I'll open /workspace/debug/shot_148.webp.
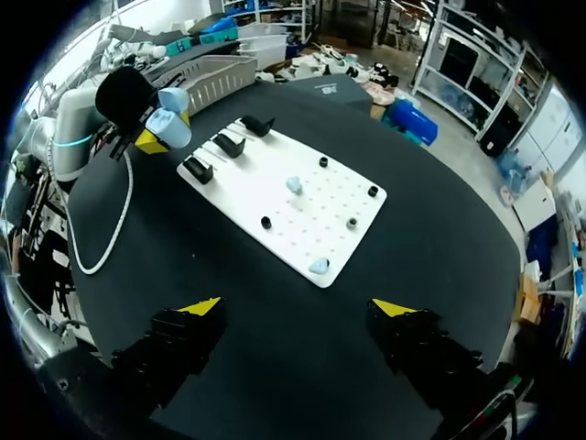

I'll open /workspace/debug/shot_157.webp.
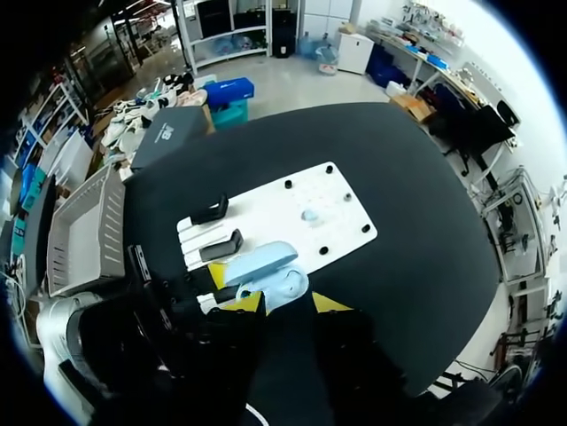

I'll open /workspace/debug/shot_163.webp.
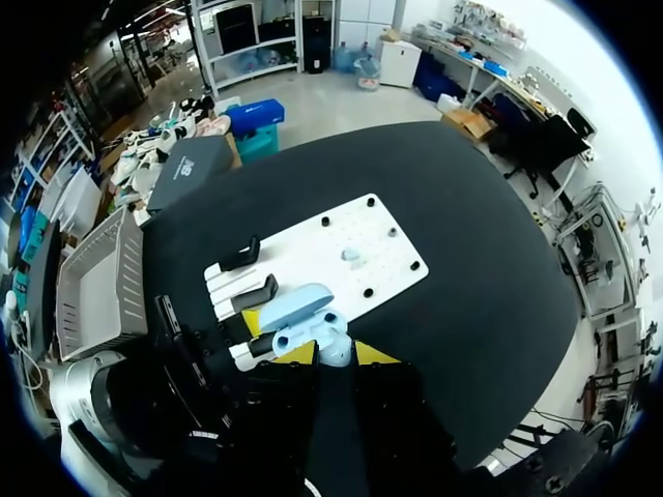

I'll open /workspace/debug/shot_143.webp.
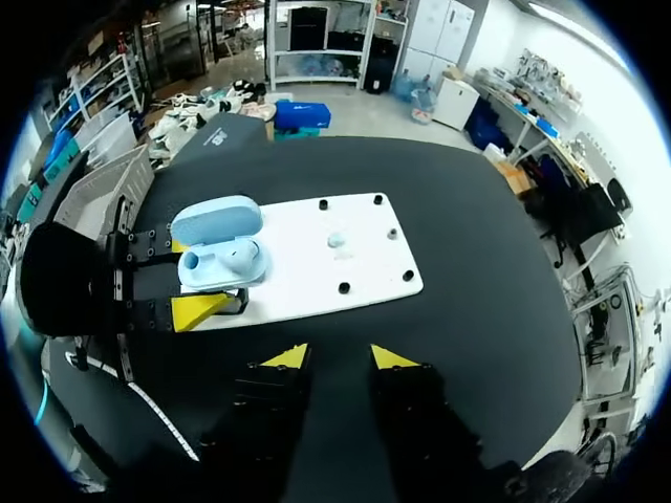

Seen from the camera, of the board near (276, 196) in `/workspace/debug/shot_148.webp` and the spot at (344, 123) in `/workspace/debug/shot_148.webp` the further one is the spot at (344, 123) in `/workspace/debug/shot_148.webp`.
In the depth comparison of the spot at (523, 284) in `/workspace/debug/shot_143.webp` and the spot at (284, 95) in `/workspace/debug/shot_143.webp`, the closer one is the spot at (523, 284) in `/workspace/debug/shot_143.webp`.
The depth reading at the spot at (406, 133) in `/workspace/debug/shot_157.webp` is 15 inches.
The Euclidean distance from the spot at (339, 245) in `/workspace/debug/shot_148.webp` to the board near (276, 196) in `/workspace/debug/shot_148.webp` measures 4 inches.
